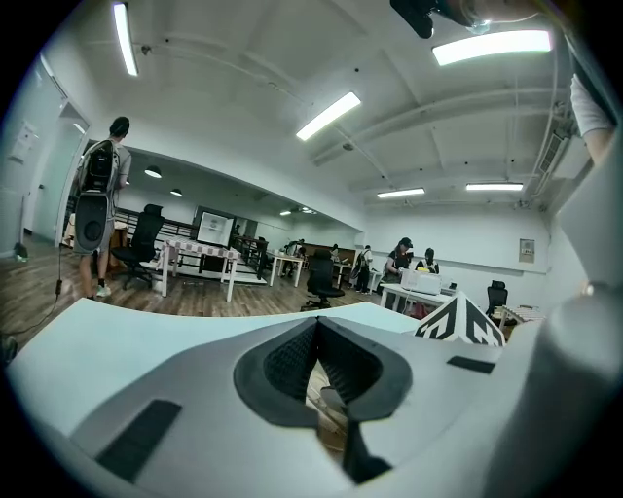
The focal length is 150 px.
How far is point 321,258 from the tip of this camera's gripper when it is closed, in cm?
248.2

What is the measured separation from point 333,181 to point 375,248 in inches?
103.61

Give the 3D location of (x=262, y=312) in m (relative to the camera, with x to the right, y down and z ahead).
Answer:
(-0.687, 0.902, 1.831)

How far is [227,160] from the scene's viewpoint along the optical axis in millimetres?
2437

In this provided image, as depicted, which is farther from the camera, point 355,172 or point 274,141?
point 355,172

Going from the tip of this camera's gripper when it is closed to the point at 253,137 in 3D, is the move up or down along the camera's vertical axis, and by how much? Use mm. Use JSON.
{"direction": "up", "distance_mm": 2412}

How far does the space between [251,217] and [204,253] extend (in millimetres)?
3799

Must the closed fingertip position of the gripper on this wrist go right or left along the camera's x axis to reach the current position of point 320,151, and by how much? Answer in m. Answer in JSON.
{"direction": "right", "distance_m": 0.181}

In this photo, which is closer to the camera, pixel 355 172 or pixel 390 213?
pixel 355 172

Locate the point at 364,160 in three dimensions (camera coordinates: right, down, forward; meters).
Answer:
(1.260, -2.098, 3.209)

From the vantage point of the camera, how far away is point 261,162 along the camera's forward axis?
9.391ft

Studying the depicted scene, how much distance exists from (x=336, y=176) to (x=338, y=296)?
3.562 meters

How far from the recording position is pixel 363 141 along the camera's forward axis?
2491 mm

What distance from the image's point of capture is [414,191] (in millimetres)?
2832

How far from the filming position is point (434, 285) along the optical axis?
4.576 ft

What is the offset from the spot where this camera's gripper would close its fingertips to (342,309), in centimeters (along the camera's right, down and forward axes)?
(12.7, 24.3, 53.5)

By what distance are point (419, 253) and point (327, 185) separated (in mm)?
3351

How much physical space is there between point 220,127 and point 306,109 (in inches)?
68.81

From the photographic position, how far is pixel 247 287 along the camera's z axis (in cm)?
265.3

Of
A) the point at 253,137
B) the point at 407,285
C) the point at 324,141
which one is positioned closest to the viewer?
the point at 407,285

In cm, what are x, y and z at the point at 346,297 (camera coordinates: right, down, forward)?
(80.3, 124.8, 343.5)

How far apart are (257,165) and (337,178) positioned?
7.851 feet

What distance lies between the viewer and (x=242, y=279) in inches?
110.99

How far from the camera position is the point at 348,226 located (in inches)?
191.36

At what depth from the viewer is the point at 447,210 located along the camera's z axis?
325.7 cm

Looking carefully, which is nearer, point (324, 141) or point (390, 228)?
point (324, 141)

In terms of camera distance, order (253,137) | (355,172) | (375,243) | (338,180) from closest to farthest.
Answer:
1. (253,137)
2. (355,172)
3. (338,180)
4. (375,243)
